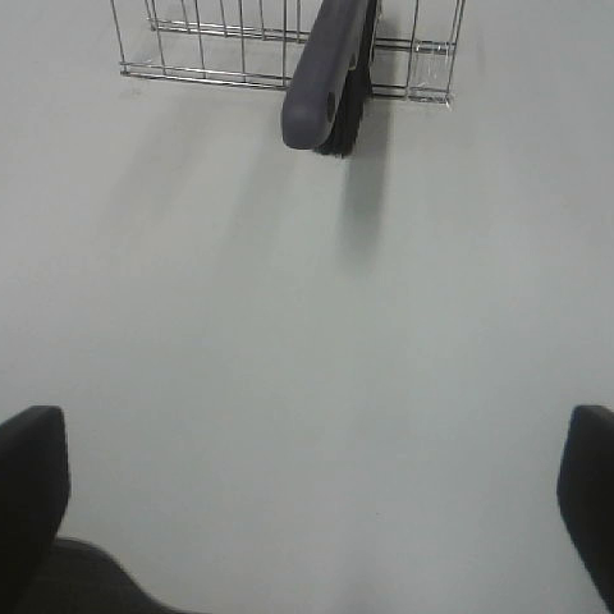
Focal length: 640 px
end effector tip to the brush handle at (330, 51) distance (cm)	30.4
